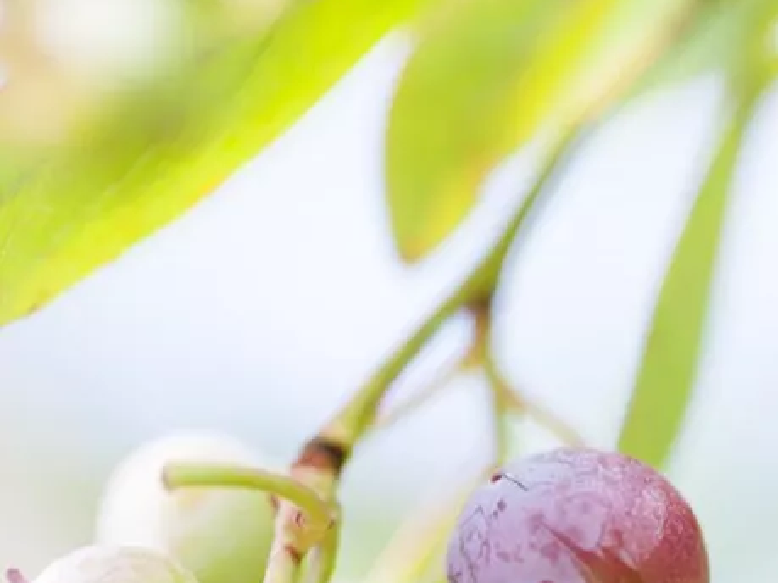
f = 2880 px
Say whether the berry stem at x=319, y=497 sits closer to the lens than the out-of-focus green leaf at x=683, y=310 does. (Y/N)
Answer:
Y
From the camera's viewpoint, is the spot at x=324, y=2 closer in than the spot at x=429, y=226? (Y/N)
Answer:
Y
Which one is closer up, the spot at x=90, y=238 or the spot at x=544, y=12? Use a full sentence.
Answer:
When the spot at x=90, y=238 and the spot at x=544, y=12 are compared by distance to the camera, the closer is the spot at x=90, y=238.
